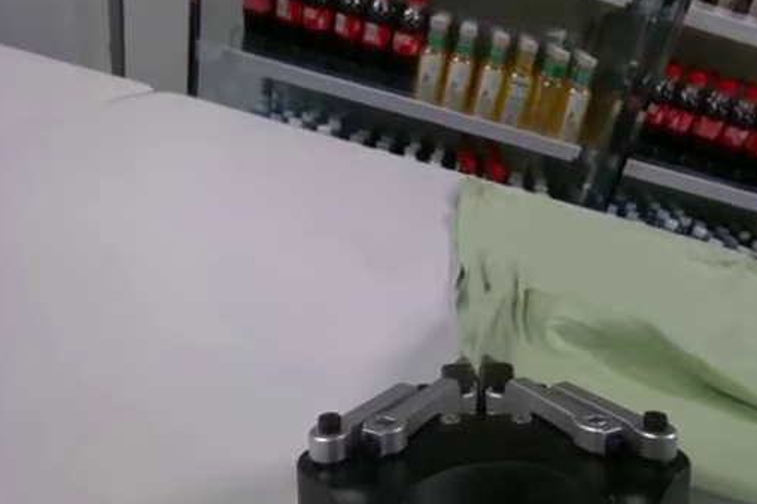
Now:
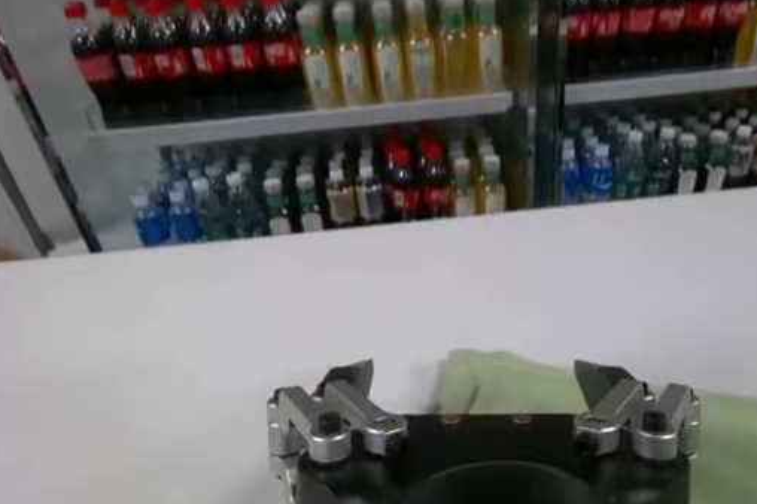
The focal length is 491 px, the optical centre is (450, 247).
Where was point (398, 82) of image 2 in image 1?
[491, 103]
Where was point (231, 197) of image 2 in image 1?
hidden
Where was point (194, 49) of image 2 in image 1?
[339, 14]
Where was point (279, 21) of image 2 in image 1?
[415, 18]
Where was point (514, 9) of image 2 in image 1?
[607, 81]
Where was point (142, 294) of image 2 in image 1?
[306, 154]
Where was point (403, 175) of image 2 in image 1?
hidden
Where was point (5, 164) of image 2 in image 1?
[124, 51]
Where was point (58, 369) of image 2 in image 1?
[253, 172]
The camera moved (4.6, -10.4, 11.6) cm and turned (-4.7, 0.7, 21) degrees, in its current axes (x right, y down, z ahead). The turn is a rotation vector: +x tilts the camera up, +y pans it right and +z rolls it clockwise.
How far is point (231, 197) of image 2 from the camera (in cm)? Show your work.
In image 1: hidden, so can't triangulate
Depth ≈ 110.4 cm
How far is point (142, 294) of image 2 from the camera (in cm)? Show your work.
In image 1: (306, 154)
Lens distortion: small
Corrected for the turn = (306, 154) rotated by (4.7, -0.7, -21) degrees = (266, 172)
Disparity in x = 266 − 142 = 124 px
Pixels from centre = 266 − 450 = -184 px
Depth = (focal length × move right − pixels from centre × move ahead) / disparity = (491 × 4.6 − (-184) × 11.6) / 124 = (2258.6 − (-2134.4)) / 124 = 4393 / 124 = 35.4 cm
